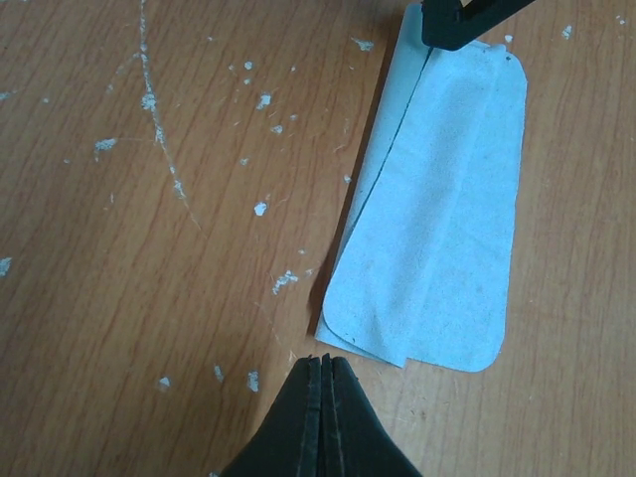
[request] How much is the distance from the surface at (543, 443) to the surface at (604, 237)?
[reply] 8.6 cm
[request] Give me the range from the camera to the surface at (527, 403).
[reply] 13.9 cm
[request] I need to know which is nearer the camera, the surface at (543, 443) or the surface at (604, 237).
[reply] the surface at (543, 443)
